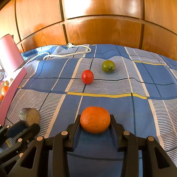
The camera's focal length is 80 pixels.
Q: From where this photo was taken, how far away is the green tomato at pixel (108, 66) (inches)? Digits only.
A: 7.2
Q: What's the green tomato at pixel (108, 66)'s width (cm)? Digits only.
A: 3.2
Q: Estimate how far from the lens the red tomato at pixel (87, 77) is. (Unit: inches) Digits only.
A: 6.4
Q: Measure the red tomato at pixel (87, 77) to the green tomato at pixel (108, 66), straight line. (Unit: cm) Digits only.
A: 5.8
